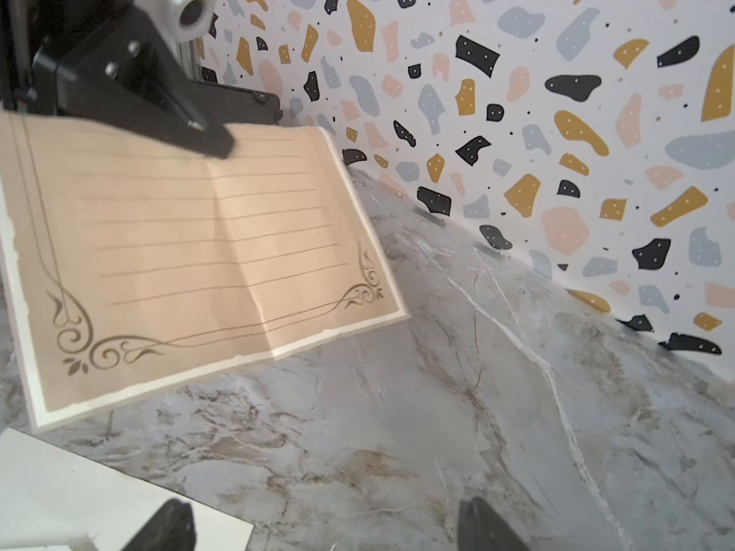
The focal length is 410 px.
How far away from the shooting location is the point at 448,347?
456 millimetres

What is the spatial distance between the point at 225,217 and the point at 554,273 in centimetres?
49.1

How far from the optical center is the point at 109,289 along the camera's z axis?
158 mm

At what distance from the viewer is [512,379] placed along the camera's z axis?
1.459 feet

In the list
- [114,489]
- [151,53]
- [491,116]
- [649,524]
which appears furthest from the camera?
[491,116]

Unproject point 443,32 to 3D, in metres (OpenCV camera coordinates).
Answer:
(0.086, -0.265, 0.500)

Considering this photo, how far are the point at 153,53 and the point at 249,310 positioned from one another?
0.426 feet

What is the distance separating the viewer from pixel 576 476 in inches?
15.28

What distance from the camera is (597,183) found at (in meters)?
0.494

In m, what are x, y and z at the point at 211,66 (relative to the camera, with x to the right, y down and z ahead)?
(-0.294, -0.363, 0.752)

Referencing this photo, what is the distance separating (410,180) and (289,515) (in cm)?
45.8

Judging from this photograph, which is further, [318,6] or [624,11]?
[318,6]

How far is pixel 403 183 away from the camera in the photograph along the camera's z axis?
64.4 cm

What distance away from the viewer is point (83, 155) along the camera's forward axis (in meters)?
0.173

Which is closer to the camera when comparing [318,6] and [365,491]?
[365,491]

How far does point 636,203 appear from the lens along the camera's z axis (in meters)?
0.482

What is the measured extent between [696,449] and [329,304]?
0.425 meters

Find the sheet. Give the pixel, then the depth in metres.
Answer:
(182, 249), 0.184 metres
